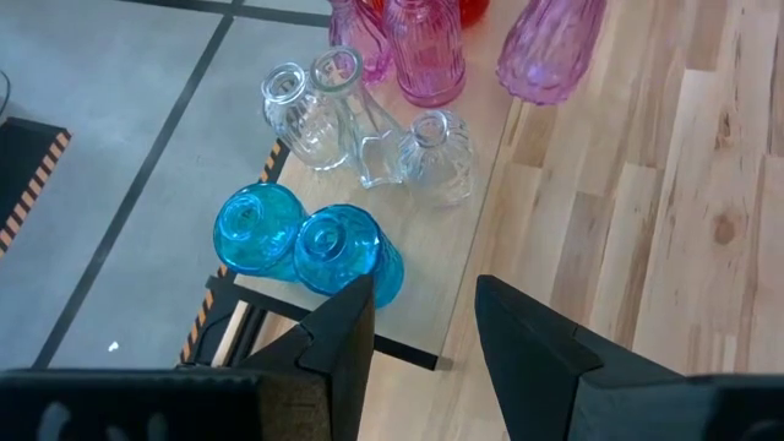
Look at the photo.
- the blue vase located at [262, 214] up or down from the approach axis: down
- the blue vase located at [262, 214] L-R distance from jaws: 10.2 cm to the left
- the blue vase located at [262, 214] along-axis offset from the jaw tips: 16.3 cm
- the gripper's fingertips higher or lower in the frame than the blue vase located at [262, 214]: lower
